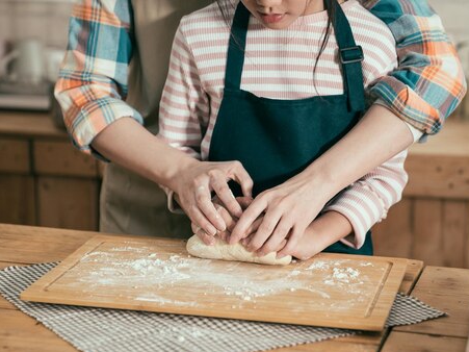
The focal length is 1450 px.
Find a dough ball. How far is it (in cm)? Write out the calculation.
Pixel: (231, 252)
Opposite edges: (187, 245), (290, 261)
Apparent size = sqrt((290 - 187)**2 + (261 - 245)**2) = 104 px
Physical size ~ 13.2 cm
Distance = focal length * physical size / apparent size = 1450 * 13.2 / 104 = 184.0 cm
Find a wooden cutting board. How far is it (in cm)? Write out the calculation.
Pixel: (224, 285)
Opposite edges: (27, 288), (395, 292)
Apparent size = sqrt((395 - 27)**2 + (292 - 288)**2) = 368 px
Physical size ~ 44.0 cm
Distance = focal length * physical size / apparent size = 1450 * 44.0 / 368 = 173.4 cm
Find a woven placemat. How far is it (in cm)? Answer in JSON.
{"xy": [168, 329], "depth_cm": 163.6}
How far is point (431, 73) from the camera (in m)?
1.919
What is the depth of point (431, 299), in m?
1.755
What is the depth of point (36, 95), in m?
3.377
